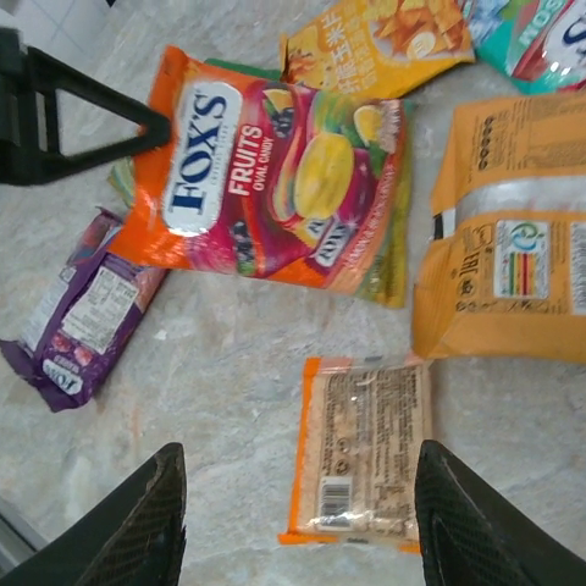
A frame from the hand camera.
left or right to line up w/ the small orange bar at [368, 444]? To line up with the small orange bar at [368, 444], the gripper must shift right.
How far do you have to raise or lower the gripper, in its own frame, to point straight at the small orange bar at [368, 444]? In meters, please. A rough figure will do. In the gripper frame, the vertical correction needed to align with the small orange bar at [368, 444] is 0.10m down.
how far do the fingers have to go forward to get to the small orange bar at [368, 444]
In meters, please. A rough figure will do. For the fingertips to be even with the small orange bar at [368, 444], the arm must advance 0.11m.
